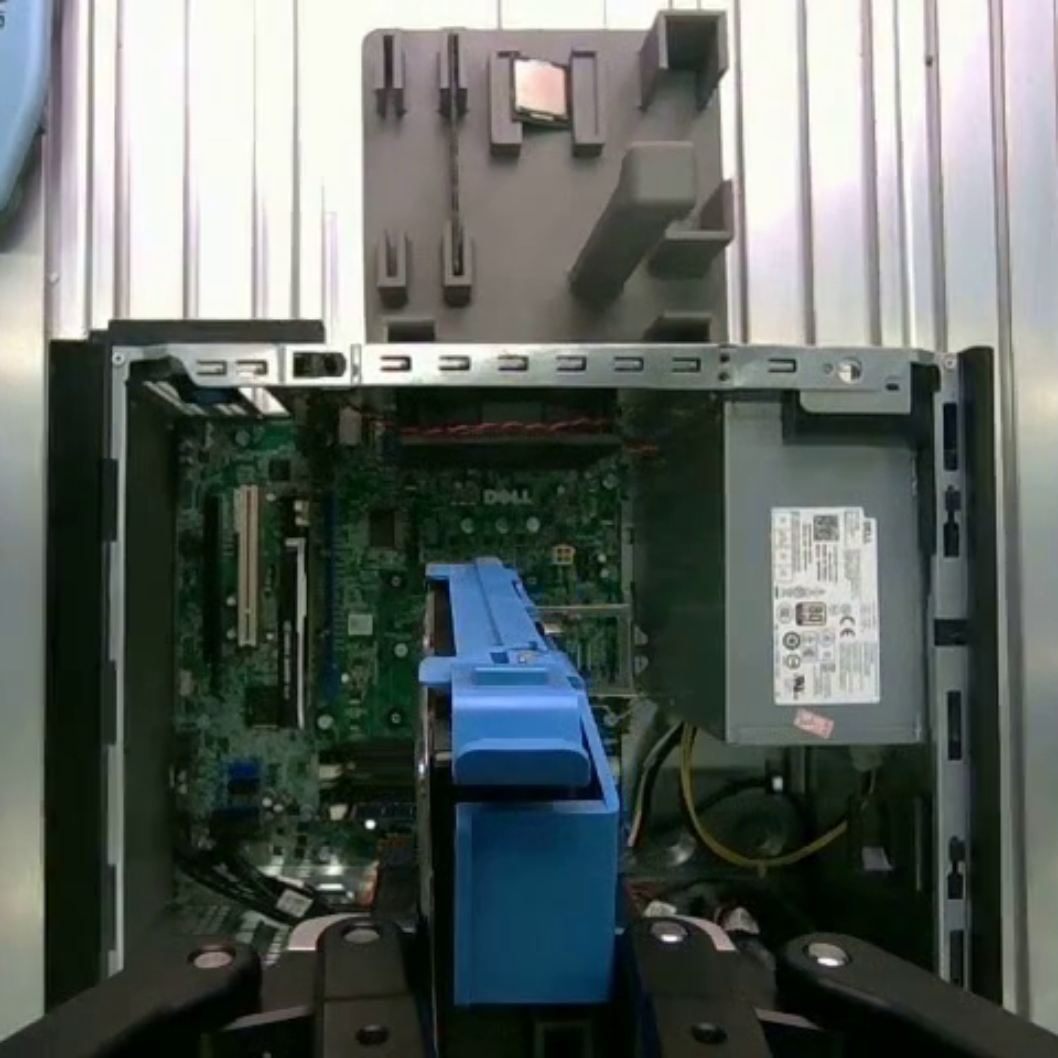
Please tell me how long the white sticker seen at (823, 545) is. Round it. Roughly 8 cm.
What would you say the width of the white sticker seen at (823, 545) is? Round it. Around 4 cm across.
